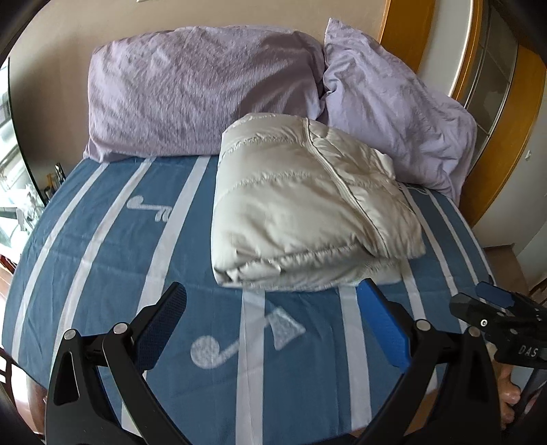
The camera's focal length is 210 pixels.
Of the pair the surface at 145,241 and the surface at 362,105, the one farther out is the surface at 362,105.
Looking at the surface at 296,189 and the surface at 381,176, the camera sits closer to the surface at 296,189.
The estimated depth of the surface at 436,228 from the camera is 41.1 cm.
